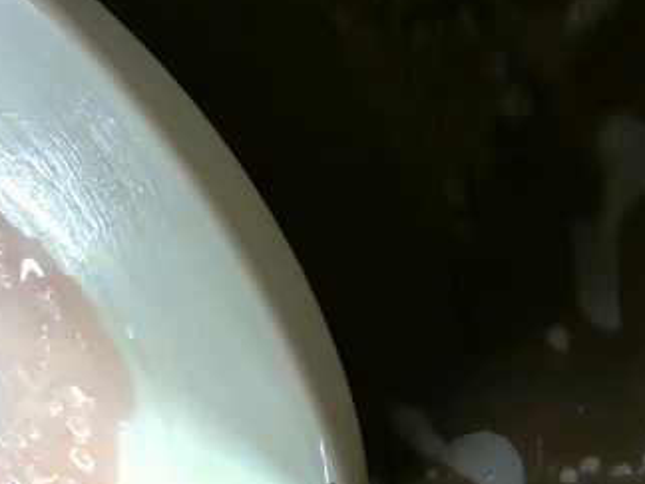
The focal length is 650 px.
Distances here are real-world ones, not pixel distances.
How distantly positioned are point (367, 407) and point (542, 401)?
0.081 ft

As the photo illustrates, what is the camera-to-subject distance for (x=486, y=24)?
0.223ft

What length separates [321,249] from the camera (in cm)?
8.6

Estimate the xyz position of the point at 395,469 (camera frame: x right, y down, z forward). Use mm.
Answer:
(11, 34, 93)

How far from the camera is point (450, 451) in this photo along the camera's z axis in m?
0.088

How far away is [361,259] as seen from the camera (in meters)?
0.084

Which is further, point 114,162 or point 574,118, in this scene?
point 114,162

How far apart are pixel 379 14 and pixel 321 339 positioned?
1.66 inches

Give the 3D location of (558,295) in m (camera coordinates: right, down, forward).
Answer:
(0.028, 0.006, 0.075)

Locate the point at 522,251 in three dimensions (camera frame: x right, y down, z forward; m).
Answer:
(0.024, 0.001, 0.074)

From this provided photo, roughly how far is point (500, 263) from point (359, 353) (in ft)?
0.080

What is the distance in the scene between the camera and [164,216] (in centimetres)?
9.1

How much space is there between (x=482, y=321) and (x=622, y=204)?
0.072ft

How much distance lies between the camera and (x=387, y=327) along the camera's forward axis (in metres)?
0.086

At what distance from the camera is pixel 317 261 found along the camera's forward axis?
87mm

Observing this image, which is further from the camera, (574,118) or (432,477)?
(432,477)

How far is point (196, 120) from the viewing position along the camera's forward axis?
86mm

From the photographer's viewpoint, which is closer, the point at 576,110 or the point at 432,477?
the point at 576,110

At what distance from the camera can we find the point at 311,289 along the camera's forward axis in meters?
0.088
